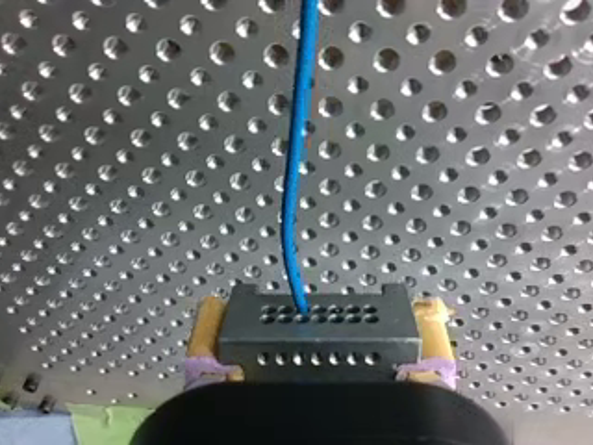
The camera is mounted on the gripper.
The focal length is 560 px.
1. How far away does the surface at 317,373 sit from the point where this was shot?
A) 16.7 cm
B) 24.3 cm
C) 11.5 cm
C) 11.5 cm
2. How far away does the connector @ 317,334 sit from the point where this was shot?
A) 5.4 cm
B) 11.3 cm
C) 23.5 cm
B) 11.3 cm
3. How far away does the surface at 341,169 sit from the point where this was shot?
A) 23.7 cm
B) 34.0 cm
A) 23.7 cm
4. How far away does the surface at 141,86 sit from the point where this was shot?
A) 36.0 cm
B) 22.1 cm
B) 22.1 cm
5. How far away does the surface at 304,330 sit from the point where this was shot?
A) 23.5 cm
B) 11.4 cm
B) 11.4 cm
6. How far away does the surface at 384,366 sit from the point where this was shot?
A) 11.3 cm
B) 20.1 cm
A) 11.3 cm
